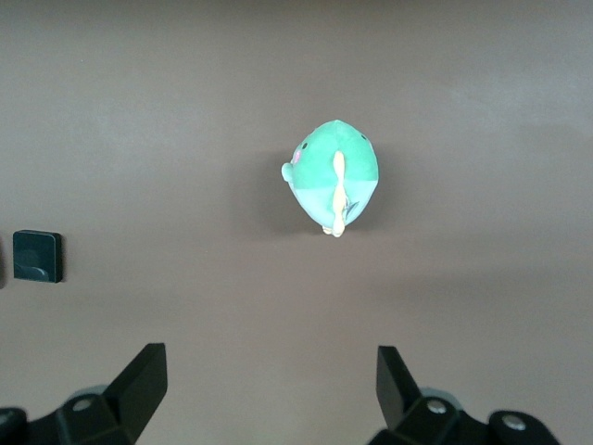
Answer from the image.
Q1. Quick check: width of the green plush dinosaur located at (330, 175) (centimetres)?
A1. 10.9 centimetres

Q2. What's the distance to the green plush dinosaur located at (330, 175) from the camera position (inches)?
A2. 15.6 inches

